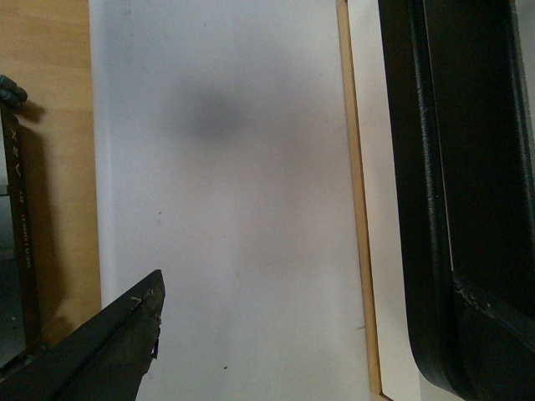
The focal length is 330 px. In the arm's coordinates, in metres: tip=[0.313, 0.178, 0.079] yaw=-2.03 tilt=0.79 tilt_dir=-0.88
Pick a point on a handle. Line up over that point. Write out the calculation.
Handle: pixel (430, 251)
Going straight down, the gripper lands at: (198, 269)
Error right in the picture ~ 0.027 m
Error up in the picture ~ 0.008 m
Picture right, in the arm's axes = (cos(yaw), sin(yaw)) = (cos(-2.03), sin(-2.03)) = (-0.443, -0.896)
Picture up, in the arm's axes = (-sin(yaw), cos(yaw)) = (0.896, -0.443)
Move = error right * picture right + error up * picture up = 0.027 * (-0.443, -0.896) + 0.008 * (0.896, -0.443) = (-0.005, -0.028) m
Goal = tip + move = (0.313, 0.178) + (-0.005, -0.028) = (0.308, 0.150) m
Distance to move = sqrt((-0.005)**2 + (-0.028)**2) = 0.028 m
Lined up before the move (within 0.02 m)? 0.028 >= 0.02, so no
